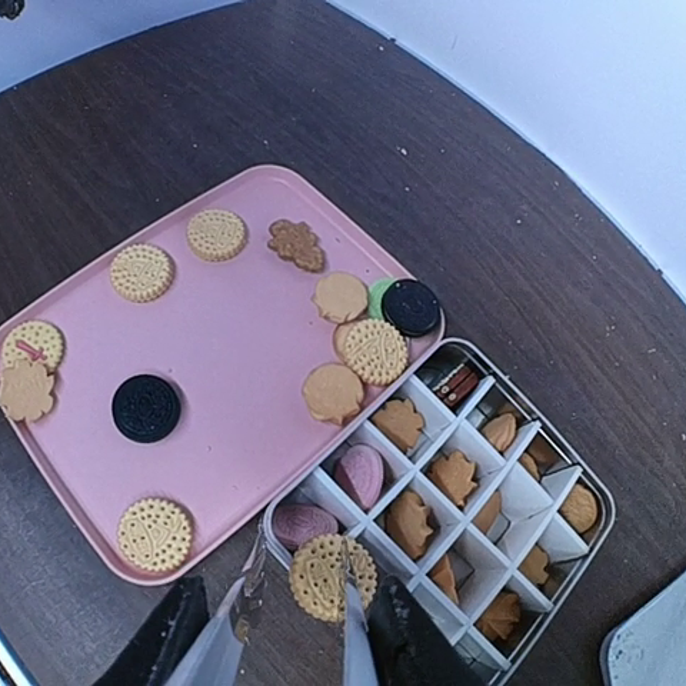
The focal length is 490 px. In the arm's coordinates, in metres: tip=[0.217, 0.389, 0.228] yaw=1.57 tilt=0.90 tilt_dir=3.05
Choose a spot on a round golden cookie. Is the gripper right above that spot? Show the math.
Round golden cookie: pixel (153, 529)
Spot straight below the gripper: (250, 583)
Gap right in the image ≈ -0.060 m
Gap up in the image ≈ 0.032 m
Image right, in the arm's axes = (cos(yaw), sin(yaw)) = (cos(1.57), sin(1.57)) = (0.001, 1.000)
Image up, in the arm's axes = (-sin(yaw), cos(yaw)) = (-1.000, 0.001)
Move = gap right * image right + gap up * image up = -0.060 * (0.001, 1.000) + 0.032 * (-1.000, 0.001) = (-0.032, -0.060) m
Target = tip + move = (0.217, 0.389) + (-0.032, -0.060) = (0.185, 0.329) m
Length of the move = sqrt((-0.032)^2 + (-0.060)^2) = 0.068 m
Lined up (within 0.02 m)? 0.068 >= 0.02, so no
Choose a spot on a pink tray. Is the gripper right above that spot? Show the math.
Pink tray: pixel (236, 332)
Spot straight below the gripper: (250, 583)
Gap right in the image ≈ -0.011 m
Gap up in the image ≈ 0.174 m
Image right, in the arm's axes = (cos(yaw), sin(yaw)) = (cos(1.57), sin(1.57)) = (0.001, 1.000)
Image up, in the arm's axes = (-sin(yaw), cos(yaw)) = (-1.000, 0.001)
Move = gap right * image right + gap up * image up = -0.011 * (0.001, 1.000) + 0.174 * (-1.000, 0.001) = (-0.174, -0.011) m
Target = tip + move = (0.217, 0.389) + (-0.174, -0.011) = (0.043, 0.378) m
Length of the move = sqrt((-0.174)^2 + (-0.011)^2) = 0.174 m
Lined up (within 0.02 m)? 0.174 >= 0.02, so no
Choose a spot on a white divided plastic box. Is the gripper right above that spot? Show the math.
White divided plastic box: pixel (488, 560)
Spot straight below the gripper: (250, 583)
Gap right in the image ≈ 0.145 m
Gap up in the image ≈ 0.004 m
Image right, in the arm's axes = (cos(yaw), sin(yaw)) = (cos(1.57), sin(1.57)) = (0.001, 1.000)
Image up, in the arm's axes = (-sin(yaw), cos(yaw)) = (-1.000, 0.001)
Move = gap right * image right + gap up * image up = 0.145 * (0.001, 1.000) + 0.004 * (-1.000, 0.001) = (-0.004, 0.145) m
Target = tip + move = (0.217, 0.389) + (-0.004, 0.145) = (0.213, 0.534) m
Length of the move = sqrt((-0.004)^2 + 0.145^2) = 0.145 m
Lined up (within 0.02 m)? 0.145 >= 0.02, so no
